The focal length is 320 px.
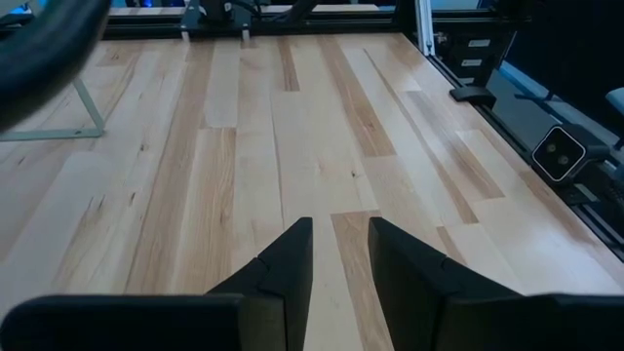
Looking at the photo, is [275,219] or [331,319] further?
[275,219]

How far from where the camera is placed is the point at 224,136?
368 millimetres

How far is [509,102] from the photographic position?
6.925 ft

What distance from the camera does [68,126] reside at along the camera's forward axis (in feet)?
1.22

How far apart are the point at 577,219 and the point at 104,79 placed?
60.5cm

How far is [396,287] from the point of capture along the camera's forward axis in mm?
81

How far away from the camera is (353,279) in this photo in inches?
9.59

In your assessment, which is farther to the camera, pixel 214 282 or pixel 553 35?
pixel 553 35

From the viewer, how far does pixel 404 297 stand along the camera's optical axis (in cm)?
7.6

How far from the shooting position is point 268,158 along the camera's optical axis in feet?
1.12

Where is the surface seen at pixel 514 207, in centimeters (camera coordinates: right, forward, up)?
(19.3, 30.2, -2.7)

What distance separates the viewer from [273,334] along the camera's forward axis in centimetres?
4.9

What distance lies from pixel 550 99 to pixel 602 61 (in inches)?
13.87

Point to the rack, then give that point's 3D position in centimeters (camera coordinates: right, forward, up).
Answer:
(58, 134), at (-29.2, 35.8, 5.1)

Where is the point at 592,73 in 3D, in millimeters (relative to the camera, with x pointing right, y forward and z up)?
(1668, 1873, 630)

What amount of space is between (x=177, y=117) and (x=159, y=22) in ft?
1.07

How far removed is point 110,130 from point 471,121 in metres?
0.45

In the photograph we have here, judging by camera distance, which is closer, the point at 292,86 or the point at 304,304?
the point at 304,304
